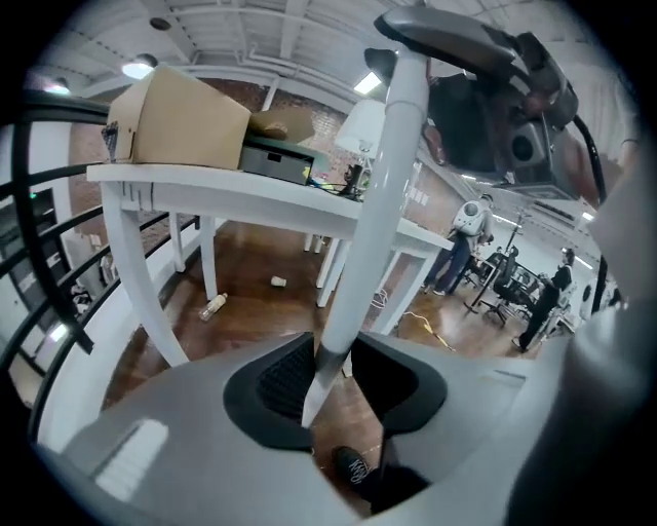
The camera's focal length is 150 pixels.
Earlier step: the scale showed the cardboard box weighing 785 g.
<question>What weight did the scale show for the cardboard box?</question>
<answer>785 g</answer>
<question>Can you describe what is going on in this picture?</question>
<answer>A gripper with dark padded jaws is around a long pale pole in a large indoor room with a wooden floor. Behind it is a white table with a box and other items on it, and a black railing runs along the left. A few people are further back on the right, near some chairs.</answer>
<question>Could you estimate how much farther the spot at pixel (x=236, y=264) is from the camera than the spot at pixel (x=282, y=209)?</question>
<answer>Roughly 985mm.</answer>
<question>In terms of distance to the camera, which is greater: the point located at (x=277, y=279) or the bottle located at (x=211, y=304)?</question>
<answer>The point located at (x=277, y=279).</answer>
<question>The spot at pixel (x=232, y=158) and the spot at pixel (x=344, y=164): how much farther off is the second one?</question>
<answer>Roughly 2681mm.</answer>
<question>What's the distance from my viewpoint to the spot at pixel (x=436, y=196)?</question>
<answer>Roughly 3946mm.</answer>
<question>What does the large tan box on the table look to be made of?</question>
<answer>Cardboard</answer>
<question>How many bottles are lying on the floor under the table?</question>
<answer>One</answer>
